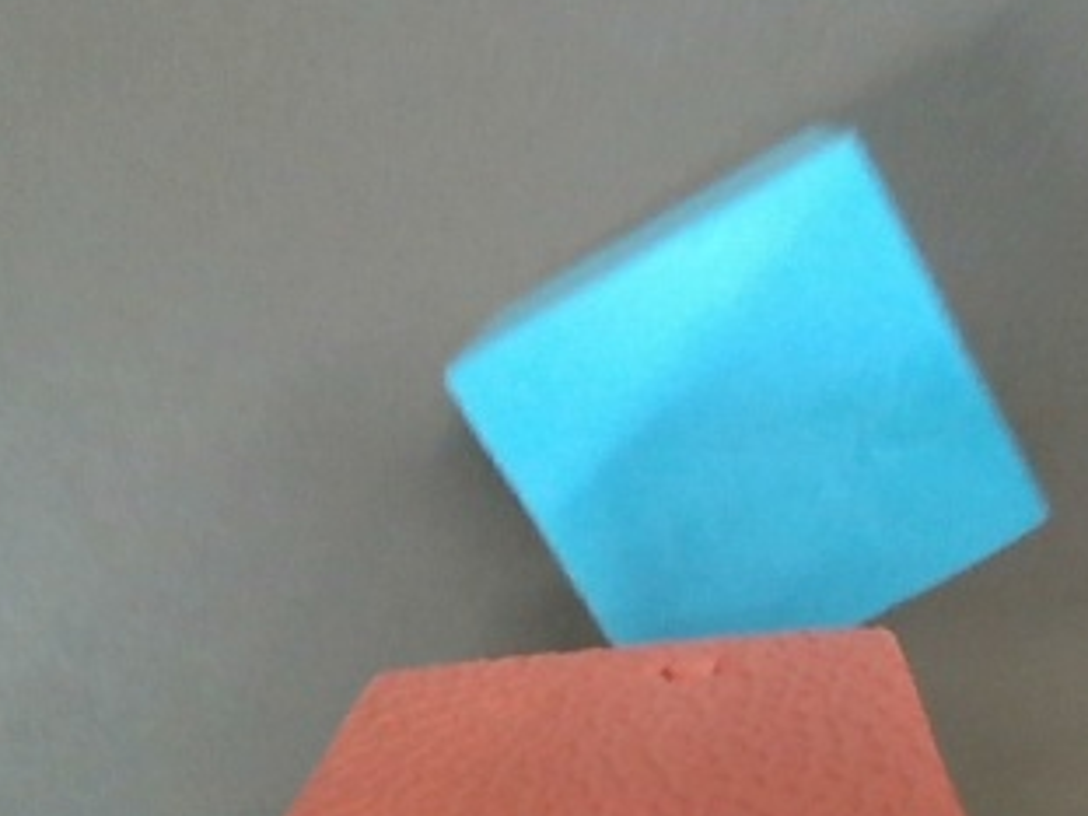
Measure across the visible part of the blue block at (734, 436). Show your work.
Actual size ≈ 6.0 cm
Endpoints: (550, 543), (947, 315)
Size in the image = √((947 - 550)² + (543 - 315)²) = 458 px
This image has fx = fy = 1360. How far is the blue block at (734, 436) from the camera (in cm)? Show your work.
Depth = focal length × actual size / size in the image = 1360 × 6.0 / 458 = 17.8 cm
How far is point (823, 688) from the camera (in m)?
0.139
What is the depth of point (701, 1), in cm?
21.8
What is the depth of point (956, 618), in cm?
24.8
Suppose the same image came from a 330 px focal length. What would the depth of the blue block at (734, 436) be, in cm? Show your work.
Depth = focal length × actual size / size in the image = 330 × 6.0 / 458 = 4.3 cm
